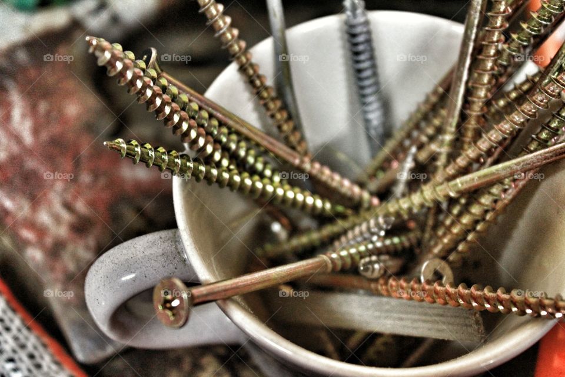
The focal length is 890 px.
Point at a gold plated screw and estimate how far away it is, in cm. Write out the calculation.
Location: (226, 178)
Endpoints: (106, 142), (346, 213)
Apparent span = √((346 - 106)² + (213 - 142)²) = 250 px
Real span ≈ 5.4 cm
Distance from the camera = focal length × real span / apparent span = 890 × 5.4 / 250 = 19.2 cm
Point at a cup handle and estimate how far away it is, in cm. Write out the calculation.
Location: (139, 309)
Endpoints: (94, 262), (242, 343)
Apparent span = √((242 - 94)² + (343 - 262)²) = 169 px
Real span ≈ 3.6 cm
Distance from the camera = focal length × real span / apparent span = 890 × 3.6 / 169 = 19.0 cm
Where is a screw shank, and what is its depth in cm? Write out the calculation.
Location: (261, 280)
Endpoints: (191, 296), (329, 262)
Apparent span = √((329 - 191)² + (296 - 262)²) = 142 px
Real span ≈ 2.8 cm
Distance from the camera = focal length × real span / apparent span = 890 × 2.8 / 142 = 17.5 cm
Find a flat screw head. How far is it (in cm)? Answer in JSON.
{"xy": [172, 302], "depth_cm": 16.6}
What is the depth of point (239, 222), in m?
0.217
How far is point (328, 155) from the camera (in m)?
0.239
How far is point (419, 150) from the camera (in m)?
0.223
